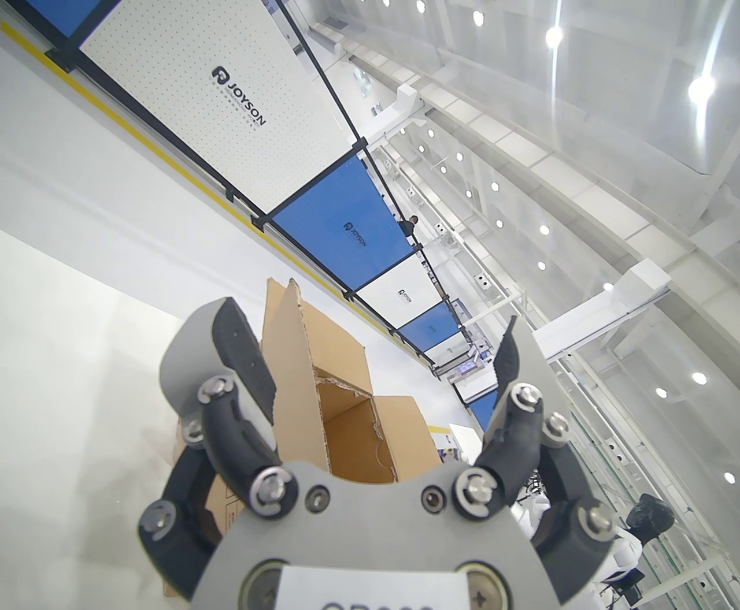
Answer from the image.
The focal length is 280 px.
Input: From the camera, how far is the spot at (460, 357) in m?
Output: roughly 6.76 meters
Input: From the camera, how far is the spot at (620, 92) in m?
Output: roughly 5.58 meters
Input: From the camera, how far is the spot at (666, 429) in m?
Output: roughly 7.17 meters
Input: From the camera, how far is the spot at (278, 194) in m?
Output: roughly 2.33 meters
Input: From the camera, how far is the spot at (235, 40) in m?
Output: roughly 1.51 meters
Input: From the camera, how far is the spot at (498, 36) in m?
Output: roughly 6.90 meters
Input: What's the depth to the spot at (594, 328) in m?
Output: roughly 6.43 meters
